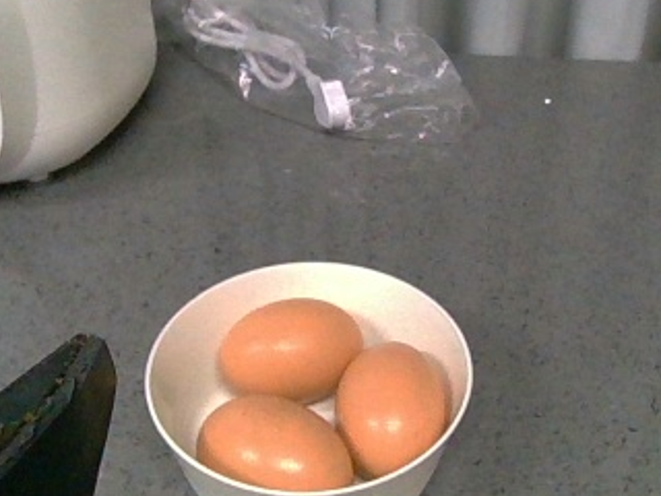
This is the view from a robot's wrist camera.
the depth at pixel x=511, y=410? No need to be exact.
35 cm
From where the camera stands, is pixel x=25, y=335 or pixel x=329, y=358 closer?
pixel x=329, y=358
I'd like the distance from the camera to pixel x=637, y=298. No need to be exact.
41 cm
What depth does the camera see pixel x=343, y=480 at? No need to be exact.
29 cm
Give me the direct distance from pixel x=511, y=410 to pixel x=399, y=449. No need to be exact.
8 cm
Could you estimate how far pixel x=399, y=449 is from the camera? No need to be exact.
29 cm
